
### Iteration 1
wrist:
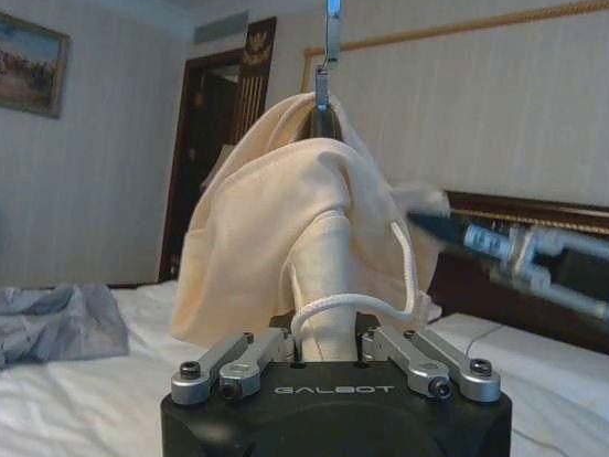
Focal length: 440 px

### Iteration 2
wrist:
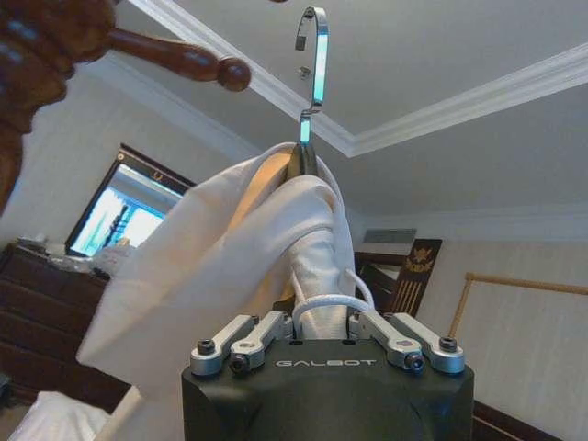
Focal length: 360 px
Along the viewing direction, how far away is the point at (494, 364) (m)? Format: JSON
{"answer_m": 2.18}
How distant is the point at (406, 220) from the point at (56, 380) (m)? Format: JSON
{"answer_m": 3.07}
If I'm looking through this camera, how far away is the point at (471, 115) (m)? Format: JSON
{"answer_m": 1.88}
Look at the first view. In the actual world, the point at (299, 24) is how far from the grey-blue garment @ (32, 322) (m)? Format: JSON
{"answer_m": 2.46}
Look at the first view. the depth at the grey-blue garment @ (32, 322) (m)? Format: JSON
{"answer_m": 0.99}
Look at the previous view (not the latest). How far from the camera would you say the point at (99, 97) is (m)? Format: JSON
{"answer_m": 3.34}
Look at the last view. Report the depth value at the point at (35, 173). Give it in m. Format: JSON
{"answer_m": 2.73}
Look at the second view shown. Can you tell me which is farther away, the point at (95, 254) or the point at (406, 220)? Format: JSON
{"answer": "point at (406, 220)"}
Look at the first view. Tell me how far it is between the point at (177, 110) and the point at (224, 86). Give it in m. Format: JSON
{"answer_m": 0.50}
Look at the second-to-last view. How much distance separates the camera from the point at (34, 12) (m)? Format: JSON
{"answer_m": 2.95}
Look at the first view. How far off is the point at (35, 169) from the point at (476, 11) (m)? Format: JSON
{"answer_m": 3.02}
